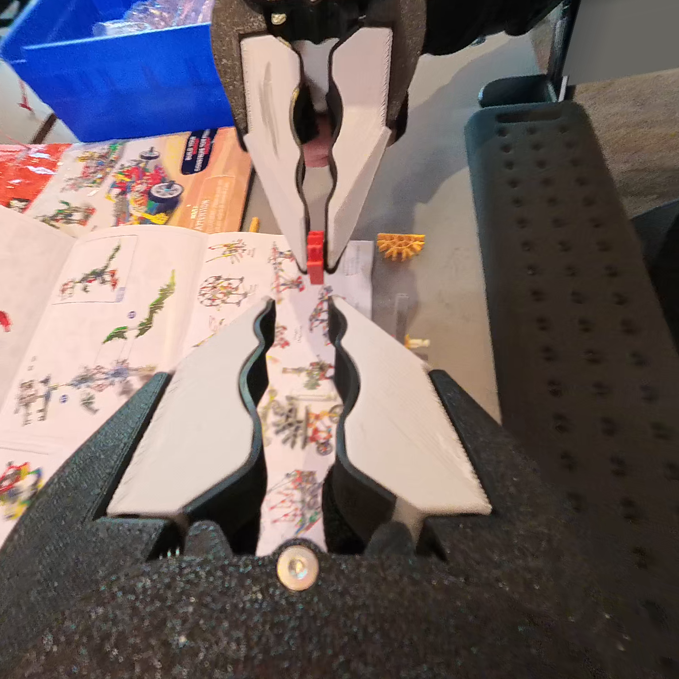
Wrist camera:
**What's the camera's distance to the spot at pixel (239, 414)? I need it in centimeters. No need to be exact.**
Approximately 8 cm.

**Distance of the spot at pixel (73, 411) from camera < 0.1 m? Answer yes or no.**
No.

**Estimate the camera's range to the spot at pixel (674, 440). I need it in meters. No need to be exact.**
Approximately 0.21 m.

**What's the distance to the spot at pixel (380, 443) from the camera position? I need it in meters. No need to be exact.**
Approximately 0.08 m.

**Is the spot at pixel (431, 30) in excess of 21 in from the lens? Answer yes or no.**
No.

